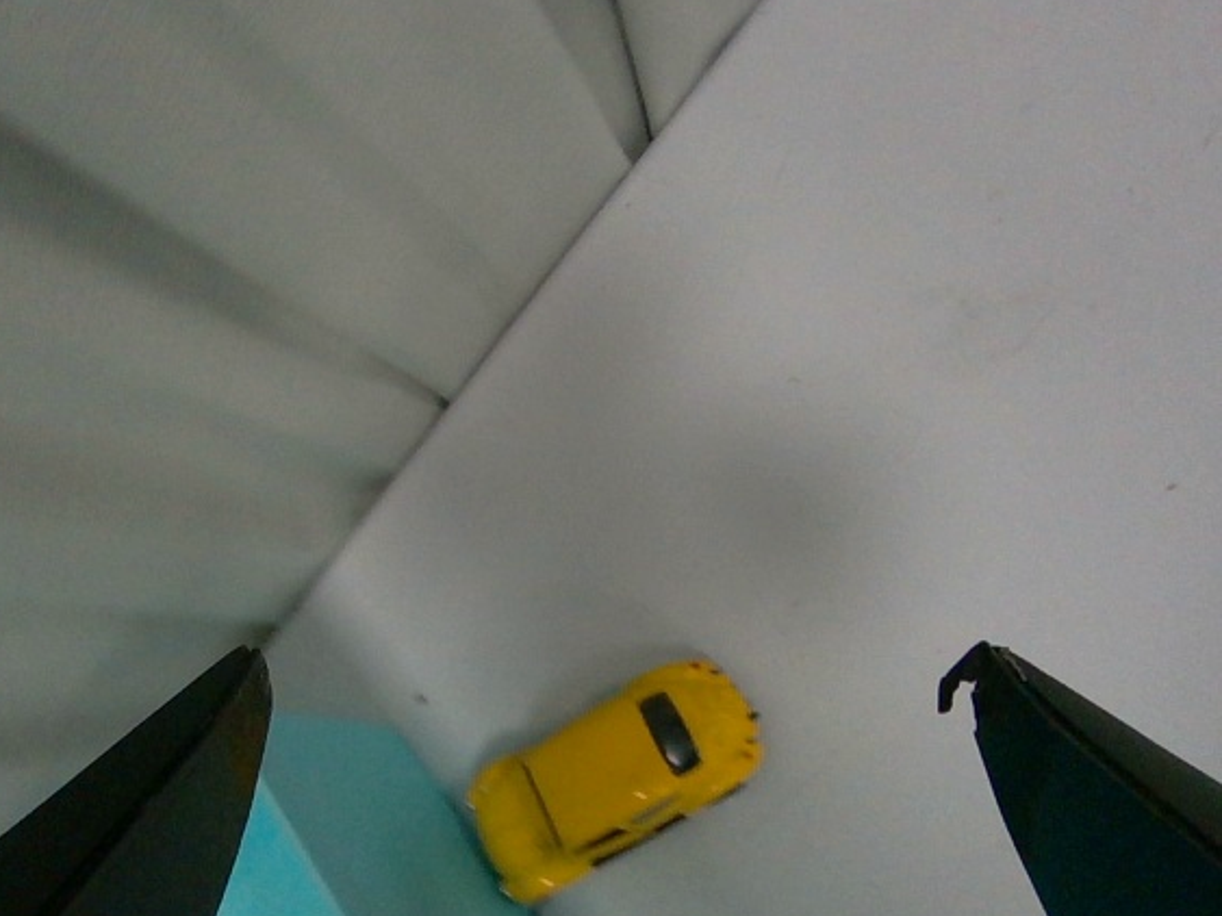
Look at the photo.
<question>How far should the jaws open to grab the toy? Give it in centimetres. Tell me briefly.</question>
<answer>The real width of the toy is roughly 4.5 cm.</answer>
<question>How far does the toy extend at its longest? Give it in centimetres. Tell me briefly.</question>
<answer>End to end, the toy spans about 10.2 cm.</answer>
<question>Could you estimate how far the toy is from the camera? Give it in centimetres. Tell me briefly.</question>
<answer>Seen from the camera, the toy lies at a depth of 26.8 cm.</answer>
